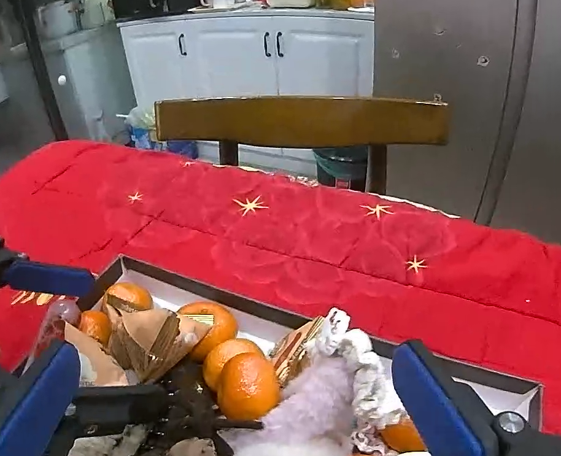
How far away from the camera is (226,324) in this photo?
0.754 feet

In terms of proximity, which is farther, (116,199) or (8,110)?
(8,110)

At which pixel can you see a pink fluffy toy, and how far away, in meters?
(297, 436), 0.140 meters

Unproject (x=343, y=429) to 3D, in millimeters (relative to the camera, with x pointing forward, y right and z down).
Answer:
(143, 29, 85)

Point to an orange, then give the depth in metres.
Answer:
[248, 384], 0.166 metres

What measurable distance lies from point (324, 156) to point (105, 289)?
49.56 inches

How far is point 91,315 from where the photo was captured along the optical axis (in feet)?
0.685

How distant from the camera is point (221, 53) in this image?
157.8 cm

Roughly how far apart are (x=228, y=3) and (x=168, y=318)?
1729 millimetres

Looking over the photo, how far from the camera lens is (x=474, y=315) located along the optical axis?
26.5 centimetres

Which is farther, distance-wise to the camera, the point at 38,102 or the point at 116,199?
the point at 38,102

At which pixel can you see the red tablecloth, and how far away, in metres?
[359, 240], 0.333 metres

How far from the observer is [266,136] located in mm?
651

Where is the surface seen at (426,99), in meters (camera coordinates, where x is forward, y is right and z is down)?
(0.973, 0.421, -0.360)

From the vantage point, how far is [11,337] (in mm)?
254

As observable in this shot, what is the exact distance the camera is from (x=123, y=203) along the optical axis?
397mm

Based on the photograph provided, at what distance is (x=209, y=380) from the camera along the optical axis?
0.197 m

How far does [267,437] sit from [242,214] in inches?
9.83

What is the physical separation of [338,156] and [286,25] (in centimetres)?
58.4

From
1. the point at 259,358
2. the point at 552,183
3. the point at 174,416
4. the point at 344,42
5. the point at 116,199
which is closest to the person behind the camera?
the point at 174,416
